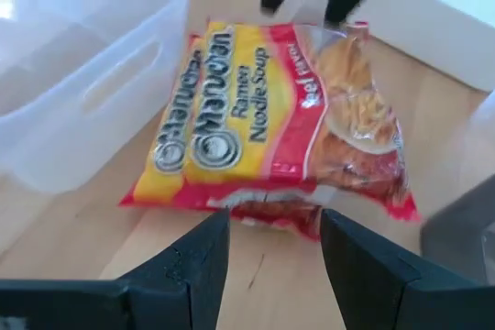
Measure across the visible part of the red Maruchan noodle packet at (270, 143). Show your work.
True span ≈ 12.3 cm
Opposite edges: (269, 224), (273, 26)
Span in the image = √((273 − 269)² + (224 − 26)²) = 198 px
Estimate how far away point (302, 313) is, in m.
0.167
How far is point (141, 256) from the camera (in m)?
0.165
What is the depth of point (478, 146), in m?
0.259
